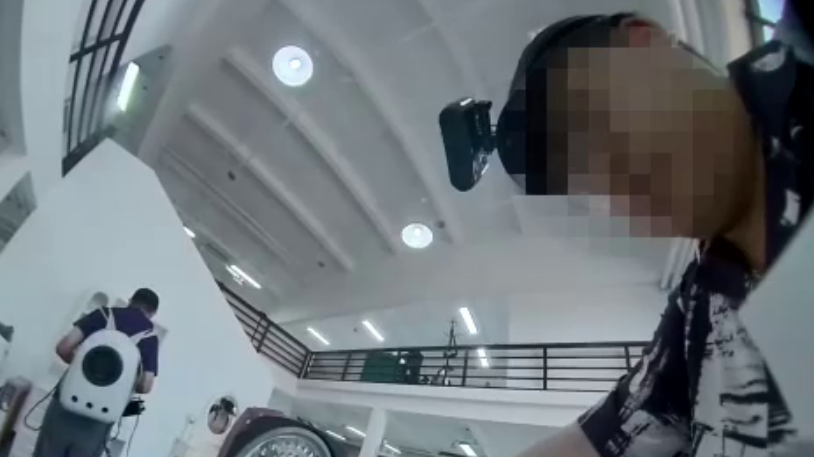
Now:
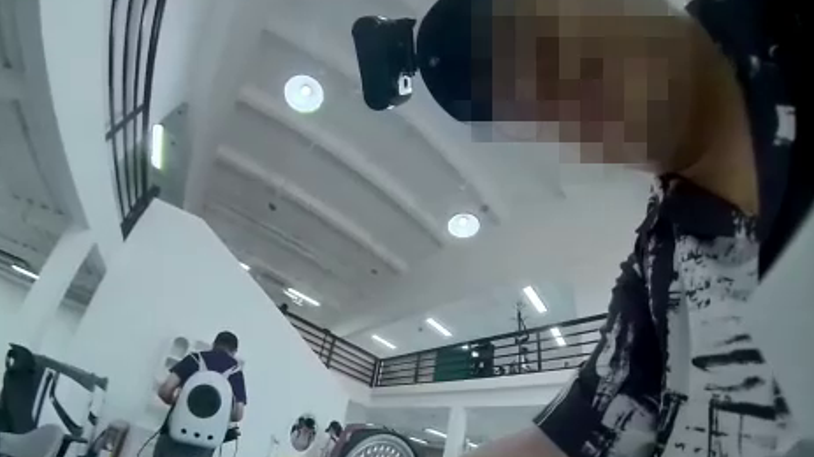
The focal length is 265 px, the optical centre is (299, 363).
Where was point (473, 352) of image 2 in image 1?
[402, 359]
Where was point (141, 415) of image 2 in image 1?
[44, 375]
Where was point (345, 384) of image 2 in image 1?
[273, 371]
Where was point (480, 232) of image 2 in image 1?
[431, 246]
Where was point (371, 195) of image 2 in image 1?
[334, 188]
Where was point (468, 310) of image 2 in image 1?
[404, 318]
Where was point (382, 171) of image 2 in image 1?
[350, 166]
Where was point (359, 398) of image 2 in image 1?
[285, 387]
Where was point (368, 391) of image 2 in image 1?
[295, 381]
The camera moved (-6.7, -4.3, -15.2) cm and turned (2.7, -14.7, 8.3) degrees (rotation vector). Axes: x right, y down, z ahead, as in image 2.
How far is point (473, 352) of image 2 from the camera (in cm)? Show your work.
Match in image 1: (402, 359)
Lens distortion: too large to triangulate
Depth by eye: about 501.1 cm
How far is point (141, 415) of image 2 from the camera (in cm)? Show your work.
Match in image 1: (44, 375)
Lens distortion: too large to triangulate
Depth by eye: about 284.8 cm
